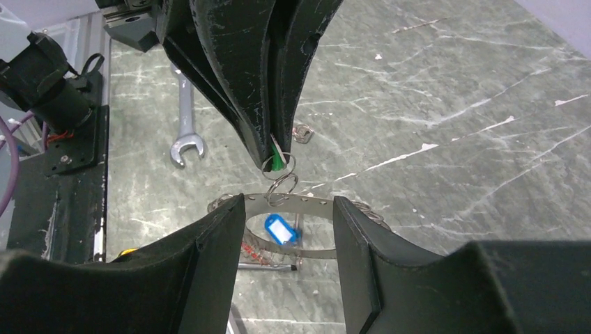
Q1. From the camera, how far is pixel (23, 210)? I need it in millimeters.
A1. 393 mm.

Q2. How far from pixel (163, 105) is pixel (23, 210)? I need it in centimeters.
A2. 22.8 cm.

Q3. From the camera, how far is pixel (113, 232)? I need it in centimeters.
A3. 37.1 cm.

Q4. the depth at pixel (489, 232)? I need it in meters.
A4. 0.326 m.

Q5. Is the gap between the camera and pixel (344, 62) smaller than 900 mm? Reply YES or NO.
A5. YES.

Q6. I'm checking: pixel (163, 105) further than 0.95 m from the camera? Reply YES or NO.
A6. NO.

